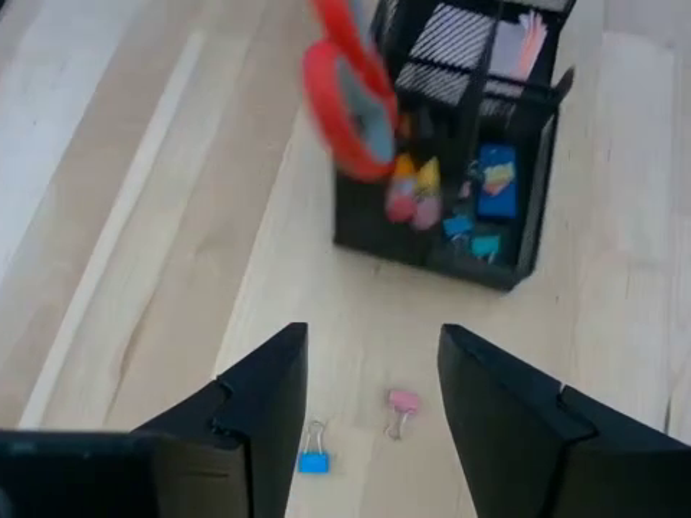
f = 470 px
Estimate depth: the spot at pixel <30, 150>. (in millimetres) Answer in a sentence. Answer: It's roughly 298 mm from the lens.
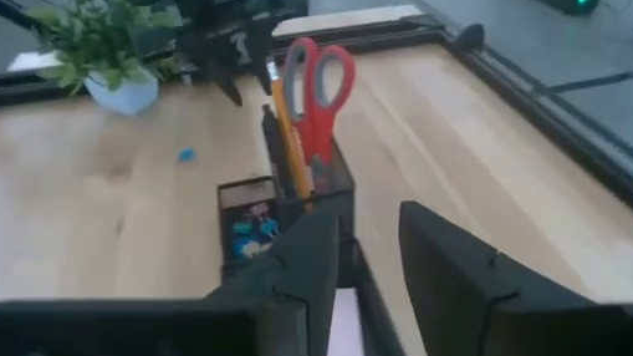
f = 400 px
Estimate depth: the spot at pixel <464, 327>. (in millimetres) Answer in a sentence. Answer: It's roughly 66 mm from the lens.
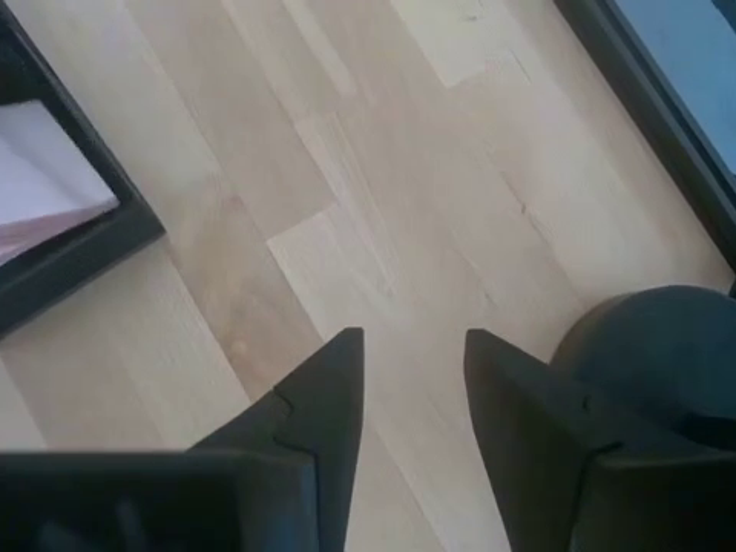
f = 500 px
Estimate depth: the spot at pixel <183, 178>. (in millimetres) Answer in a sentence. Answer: It's roughly 272 mm from the lens.
